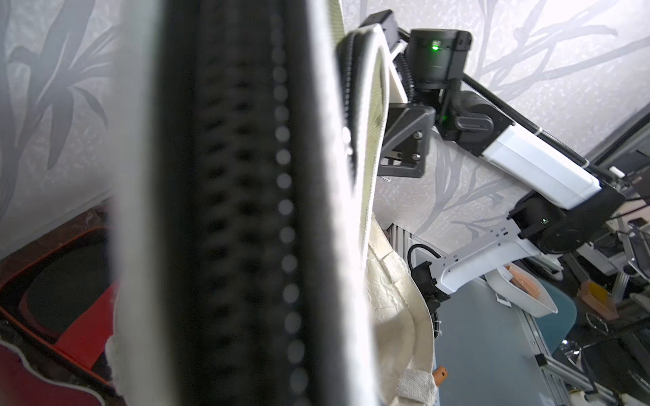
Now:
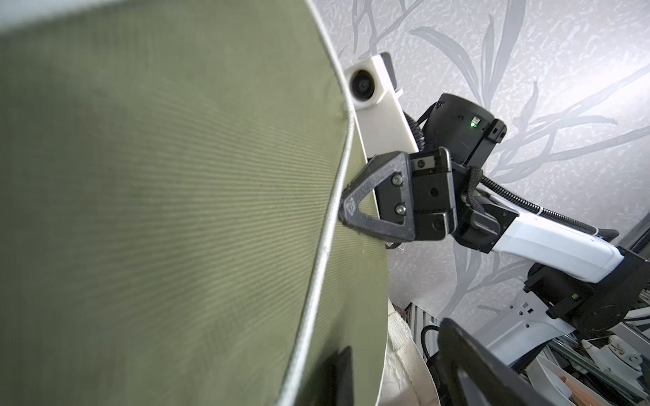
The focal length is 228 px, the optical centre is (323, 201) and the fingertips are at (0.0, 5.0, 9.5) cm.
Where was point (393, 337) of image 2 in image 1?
[392, 273]
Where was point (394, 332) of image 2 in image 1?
[393, 268]
